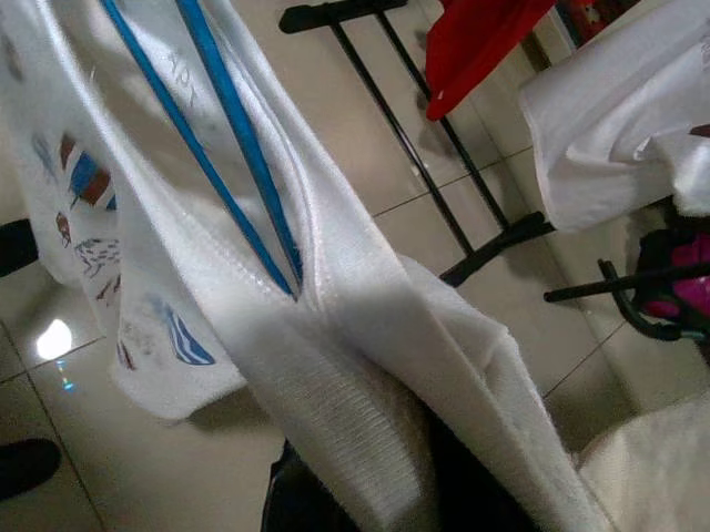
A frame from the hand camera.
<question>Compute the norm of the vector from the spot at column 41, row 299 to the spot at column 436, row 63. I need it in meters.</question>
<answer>It comes to 0.814m.</answer>
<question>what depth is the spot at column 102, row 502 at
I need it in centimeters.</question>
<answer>Around 65.4cm.</answer>
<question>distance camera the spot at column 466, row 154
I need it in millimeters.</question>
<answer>It's about 1111mm away.</answer>
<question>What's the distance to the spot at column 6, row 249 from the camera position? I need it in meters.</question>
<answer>It's about 0.628m away.</answer>
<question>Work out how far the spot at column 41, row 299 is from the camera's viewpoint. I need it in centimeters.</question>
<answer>Close to 66.9cm.</answer>
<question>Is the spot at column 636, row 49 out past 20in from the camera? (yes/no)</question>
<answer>Yes.</answer>
